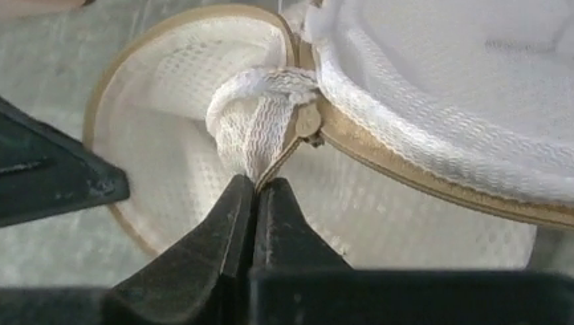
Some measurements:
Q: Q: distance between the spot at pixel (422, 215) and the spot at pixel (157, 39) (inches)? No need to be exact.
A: The real-world distance between the spot at pixel (422, 215) and the spot at pixel (157, 39) is approximately 5 inches.
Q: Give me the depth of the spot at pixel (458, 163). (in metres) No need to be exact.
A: The distance from the camera to the spot at pixel (458, 163) is 0.14 metres.
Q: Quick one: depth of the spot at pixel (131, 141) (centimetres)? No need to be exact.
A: The spot at pixel (131, 141) sits 26 centimetres from the camera.
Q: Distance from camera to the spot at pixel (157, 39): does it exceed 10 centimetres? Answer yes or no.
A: yes
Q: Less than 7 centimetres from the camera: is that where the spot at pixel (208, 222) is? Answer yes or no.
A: no
